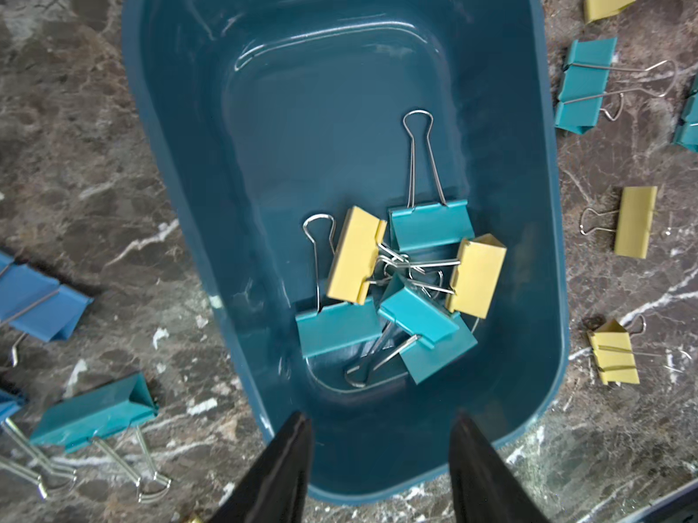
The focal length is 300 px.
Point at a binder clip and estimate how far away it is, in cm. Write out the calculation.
Position in the image: (355, 256)
Edge pixels: (335, 250), (376, 262)
Apparent size = √((376 - 335)² + (262 - 250)²) = 43 px
True size ≈ 2.6 cm
Depth = focal length · true size / apparent size = 300 · 2.6 / 43 = 18.1 cm
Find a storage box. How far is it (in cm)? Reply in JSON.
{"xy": [172, 155], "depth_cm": 10.8}
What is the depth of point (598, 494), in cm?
29.6
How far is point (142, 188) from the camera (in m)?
0.16
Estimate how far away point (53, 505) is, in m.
0.18
